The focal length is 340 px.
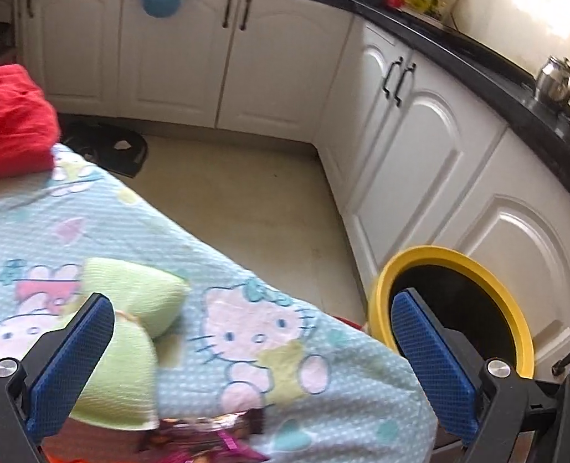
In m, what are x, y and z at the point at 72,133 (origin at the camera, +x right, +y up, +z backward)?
(-0.874, 0.398, -1.169)

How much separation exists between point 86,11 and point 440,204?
1257 mm

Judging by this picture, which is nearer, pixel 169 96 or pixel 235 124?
pixel 169 96

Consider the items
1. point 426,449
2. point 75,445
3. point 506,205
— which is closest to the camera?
point 75,445

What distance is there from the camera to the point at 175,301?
0.229 m

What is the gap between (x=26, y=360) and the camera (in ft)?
0.210

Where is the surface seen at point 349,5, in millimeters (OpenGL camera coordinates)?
(254, 795, -1013)

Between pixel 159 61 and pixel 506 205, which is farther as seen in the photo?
pixel 159 61

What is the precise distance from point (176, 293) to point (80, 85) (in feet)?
4.152

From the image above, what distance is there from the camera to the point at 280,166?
142.7cm

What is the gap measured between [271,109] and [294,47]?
27.7 centimetres

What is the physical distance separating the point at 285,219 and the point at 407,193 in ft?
1.729

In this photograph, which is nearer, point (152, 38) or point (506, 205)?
point (506, 205)

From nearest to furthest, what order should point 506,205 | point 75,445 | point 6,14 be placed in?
point 75,445 < point 506,205 < point 6,14

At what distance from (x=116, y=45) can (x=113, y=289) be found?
45.85 inches

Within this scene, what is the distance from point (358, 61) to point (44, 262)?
1106mm

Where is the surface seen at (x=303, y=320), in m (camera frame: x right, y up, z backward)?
(0.016, -0.074, -0.276)

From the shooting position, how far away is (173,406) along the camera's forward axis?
188mm

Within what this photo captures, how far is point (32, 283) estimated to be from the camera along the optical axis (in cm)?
21.4

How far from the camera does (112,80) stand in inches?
42.95

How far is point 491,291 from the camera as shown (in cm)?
45.8

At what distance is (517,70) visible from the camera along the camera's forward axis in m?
0.723

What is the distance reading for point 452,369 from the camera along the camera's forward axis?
0.076 metres
